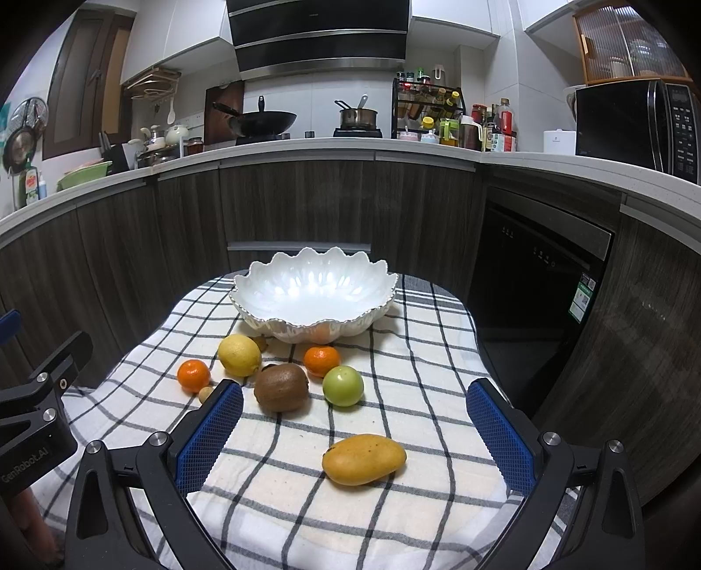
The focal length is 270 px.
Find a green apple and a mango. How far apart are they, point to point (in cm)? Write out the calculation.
Green apple: pixel (341, 386), depth ≈ 28.6 cm
Mango: pixel (359, 460), depth ≈ 20.3 cm
Difference across the image ≈ 4.5 cm
Depth difference = 28.6 − 20.3 = 8.3 cm
Distance = √(difference across the image² + depth difference²) = √(4.5² + 8.3²) = 9.4 cm
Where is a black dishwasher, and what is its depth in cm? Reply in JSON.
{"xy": [541, 260], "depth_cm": 50.6}
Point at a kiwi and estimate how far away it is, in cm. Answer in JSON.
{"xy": [281, 388], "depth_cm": 26.9}
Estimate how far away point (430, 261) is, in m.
1.013
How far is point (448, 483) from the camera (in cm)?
20.5
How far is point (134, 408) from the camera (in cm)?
25.0
